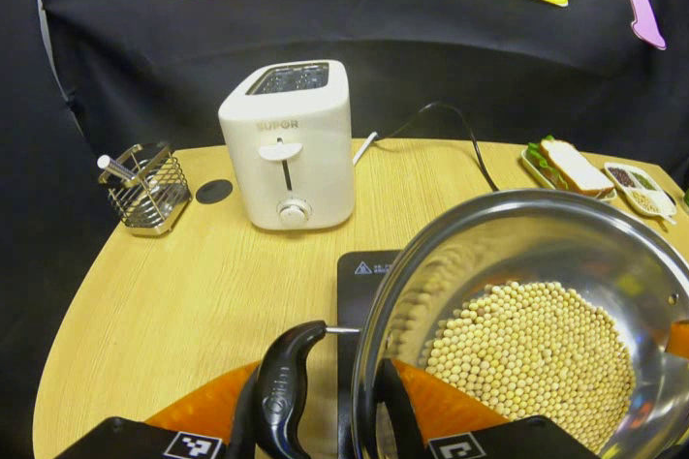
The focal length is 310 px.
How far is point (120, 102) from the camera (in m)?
0.45
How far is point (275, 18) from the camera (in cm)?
38.8
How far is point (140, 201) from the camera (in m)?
0.30
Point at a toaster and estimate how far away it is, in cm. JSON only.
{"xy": [284, 113], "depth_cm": 23.2}
